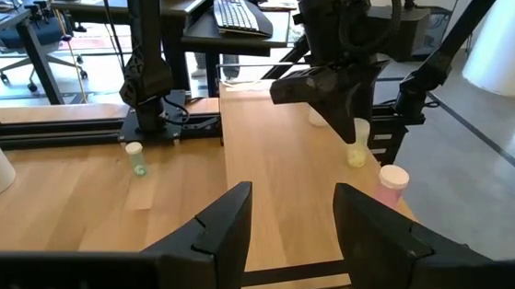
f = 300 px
(1) How far must you still advance to be level with the white cap near [392, 184]? Give it in inches.
Solution: 5.9
(2) Does reaching the white cap near [392, 184] mean moving the hand left or right?
Solution: right
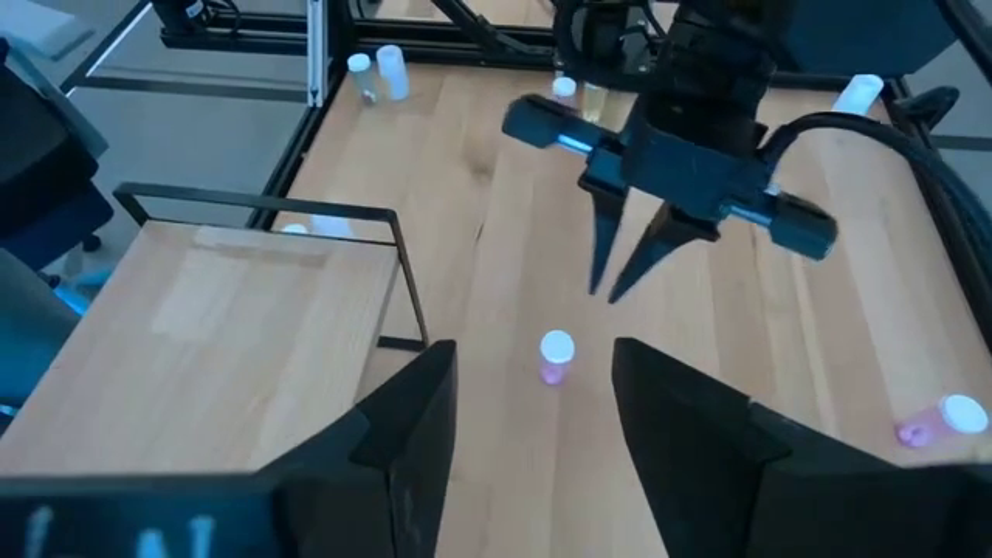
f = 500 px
(3) How far must you still advance to be level with the pink bottle near [555, 355]? Give it in inches.
Solution: 10.0
(4) Does reaching the pink bottle near [555, 355] mean moving the hand left or right?
Solution: right
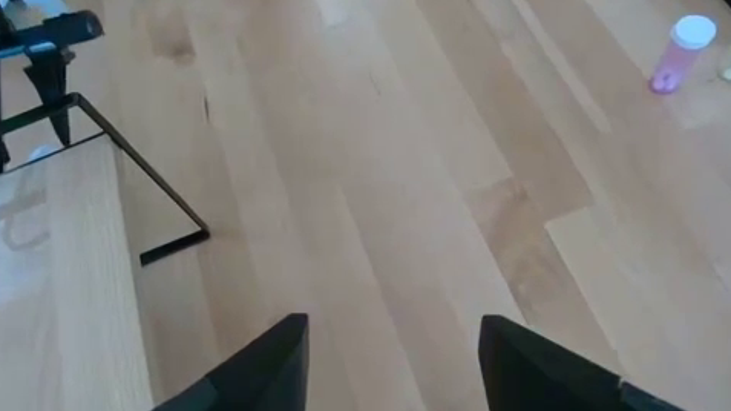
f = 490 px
(5) How far must you still advance to be level with the pink bottle near [681, 51]? Give it in inches.
Solution: 12.2
(6) Does reaching the pink bottle near [681, 51] mean moving the hand left or right?
Solution: right
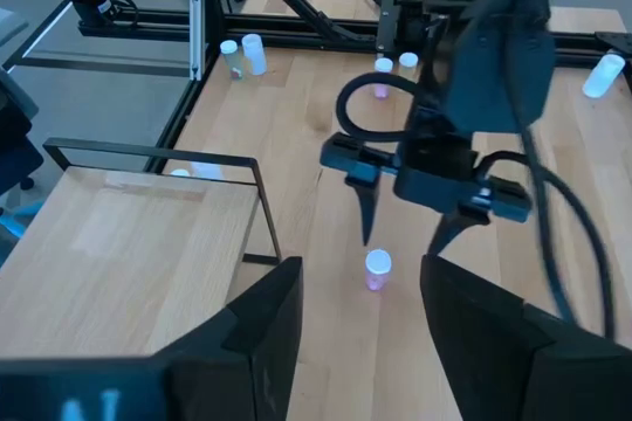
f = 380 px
(7) How far must you still advance to be level with the pink bottle near [378, 268]? Give it in inches.
Solution: 10.1
(8) Does reaching the pink bottle near [378, 268] mean moving the hand left or right?
Solution: right
